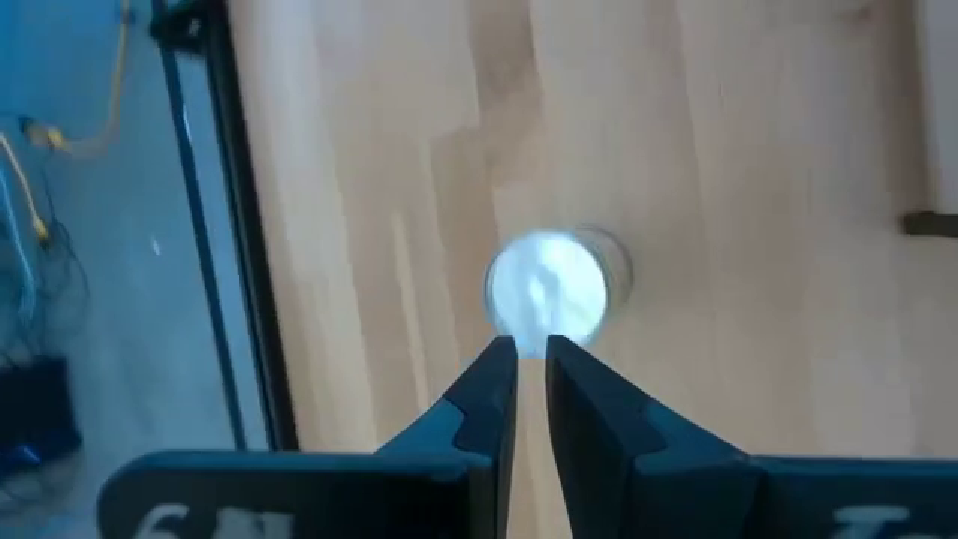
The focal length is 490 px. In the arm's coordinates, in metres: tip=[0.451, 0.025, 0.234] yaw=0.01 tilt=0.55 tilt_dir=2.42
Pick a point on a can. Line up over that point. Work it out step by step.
Can: at (560, 270)
Going straight down, the gripper lands at: (648, 304)
Offset right in the picture ≈ -0.032 m
Offset up in the picture ≈ 0.022 m
Picture right, in the arm's axes = (cos(yaw), sin(yaw)) = (cos(0.01), sin(0.01)) = (1.000, 0.010)
Picture up, in the arm's axes = (-sin(yaw), cos(yaw)) = (-0.010, 1.000)
Move = offset right × picture right + offset up × picture up = -0.032 × (1.000, 0.010) + 0.022 × (-0.010, 1.000) = (-0.032, 0.022) m
New position = tip + move = (0.451, 0.025) + (-0.032, 0.022) = (0.419, 0.047) m
Length of the move = √((-0.032)² + 0.022²) = 0.039 m
Lined up before the move (within 0.02 m)? 0.039 ≥ 0.02, so no
